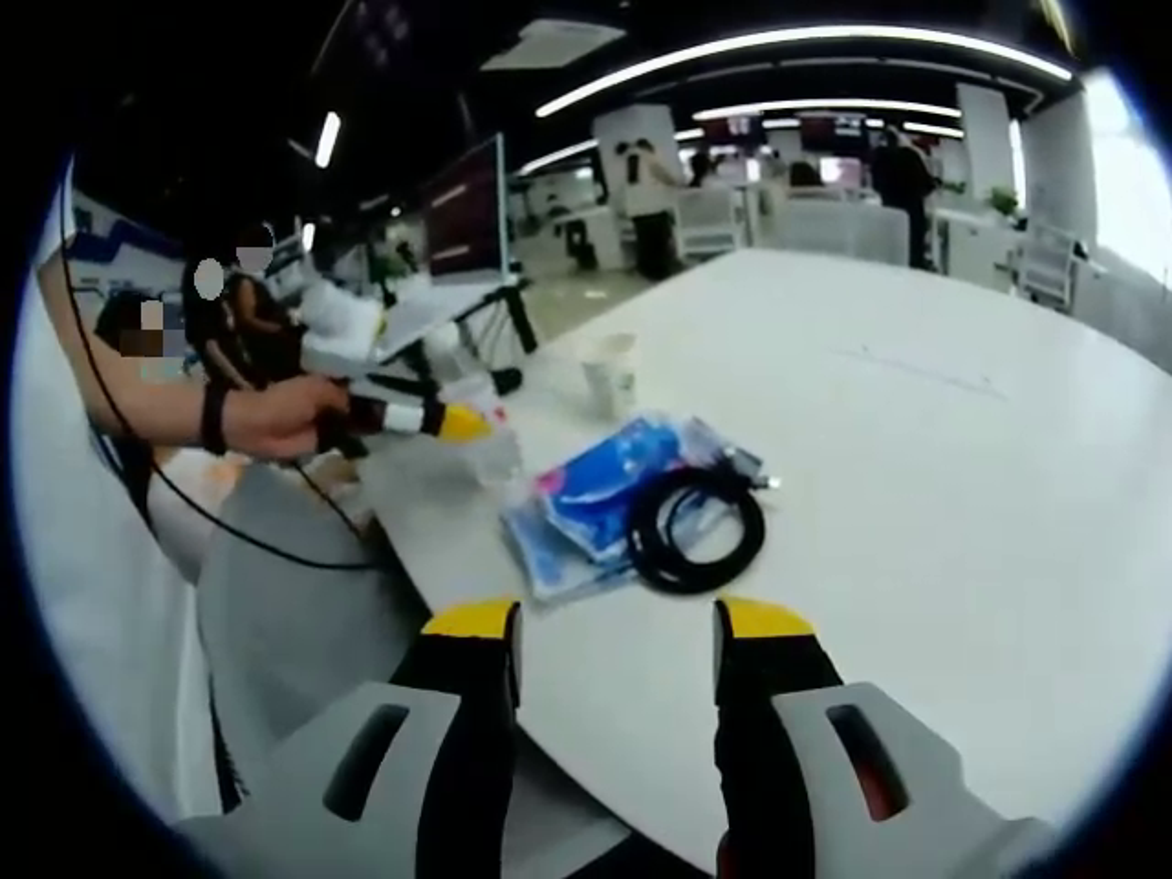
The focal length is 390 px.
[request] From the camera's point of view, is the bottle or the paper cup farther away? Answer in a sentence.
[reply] Out of the paper cup and the bottle, the one further from the camera is the paper cup.
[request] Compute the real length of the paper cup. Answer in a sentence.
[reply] At full length, the paper cup measures close to 98 millimetres.
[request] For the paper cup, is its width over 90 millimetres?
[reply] no
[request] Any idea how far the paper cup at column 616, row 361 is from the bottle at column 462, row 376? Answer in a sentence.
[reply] From the paper cup at column 616, row 361 to the bottle at column 462, row 376 it is 157 millimetres.
